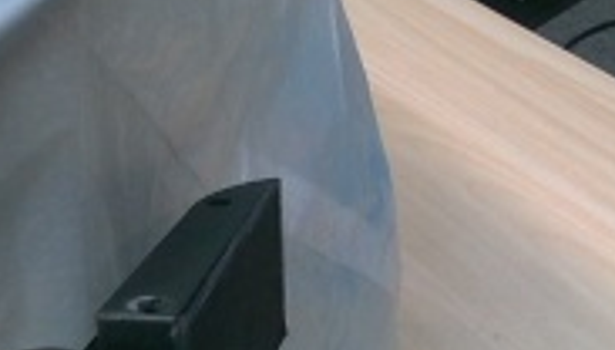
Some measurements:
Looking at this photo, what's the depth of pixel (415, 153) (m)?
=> 0.387
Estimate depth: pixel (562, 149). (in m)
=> 0.365
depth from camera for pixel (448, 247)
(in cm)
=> 33.9
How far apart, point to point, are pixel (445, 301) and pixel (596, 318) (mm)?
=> 66
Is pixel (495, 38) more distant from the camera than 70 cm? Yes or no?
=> no
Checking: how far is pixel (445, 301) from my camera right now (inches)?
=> 12.5
